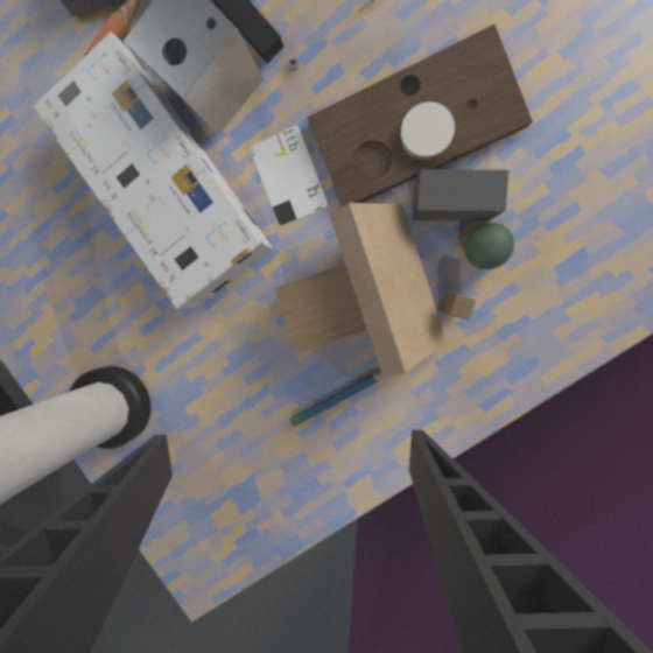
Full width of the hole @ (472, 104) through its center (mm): 9
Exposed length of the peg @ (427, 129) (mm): 10
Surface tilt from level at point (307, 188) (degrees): 0
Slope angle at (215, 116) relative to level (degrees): 90
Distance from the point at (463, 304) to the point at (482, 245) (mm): 57
